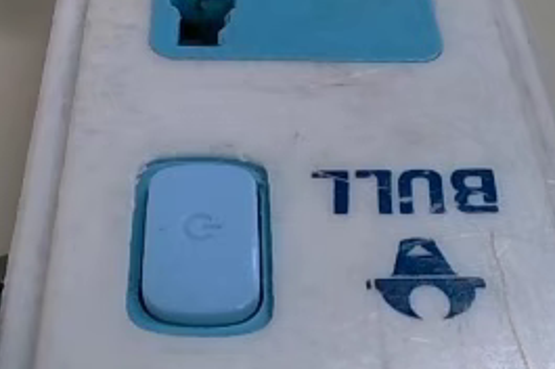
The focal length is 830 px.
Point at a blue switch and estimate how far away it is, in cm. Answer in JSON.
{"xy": [200, 244], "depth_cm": 7.7}
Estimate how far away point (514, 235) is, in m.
0.078
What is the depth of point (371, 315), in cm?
7.5
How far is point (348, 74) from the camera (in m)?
0.090
